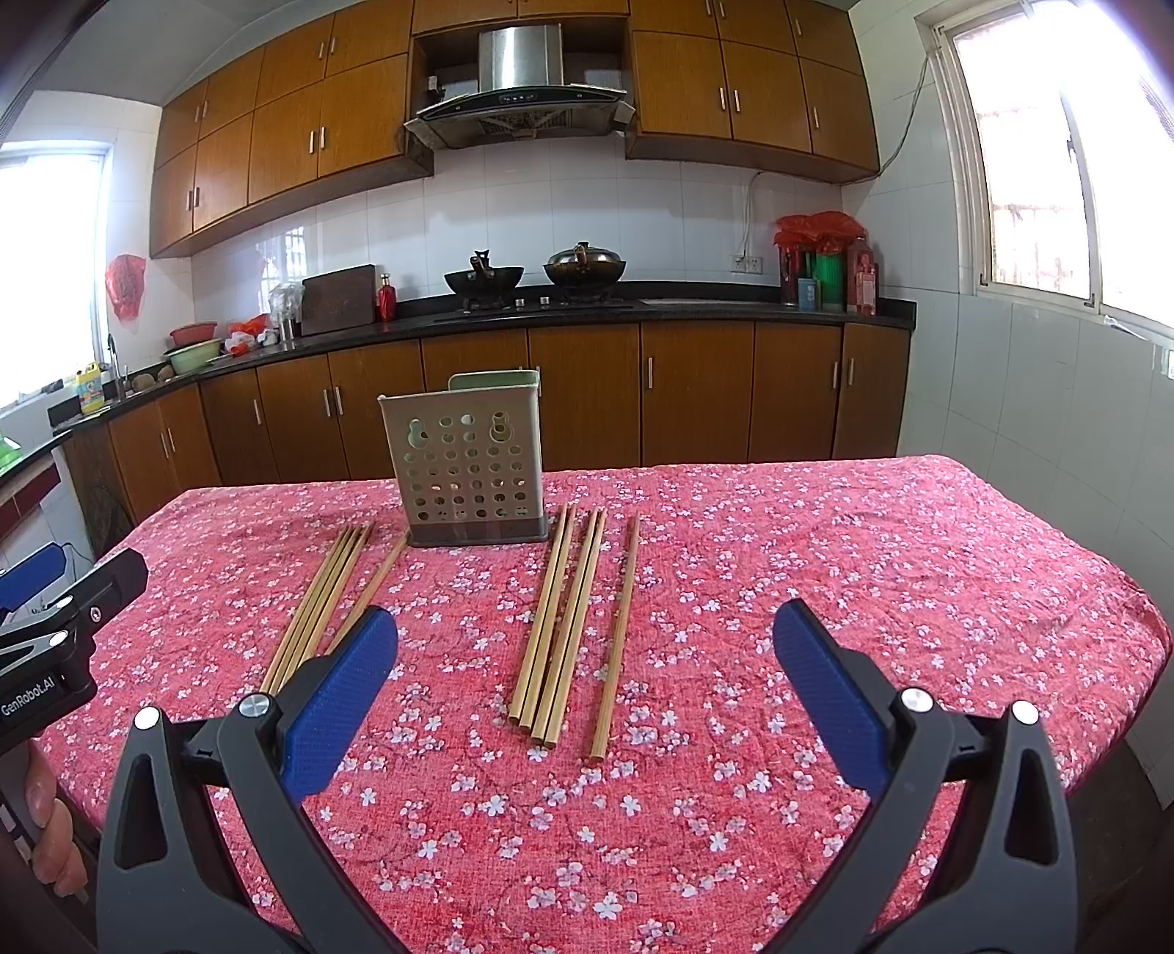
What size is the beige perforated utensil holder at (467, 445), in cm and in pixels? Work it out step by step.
Physical size ≈ 15.4 cm
Opposite edges: (457, 374), (467, 544)
Apparent size = √((467 − 457)² + (544 − 374)²) = 170 px
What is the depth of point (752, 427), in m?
1.600
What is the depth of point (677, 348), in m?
1.477
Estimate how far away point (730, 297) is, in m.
1.918
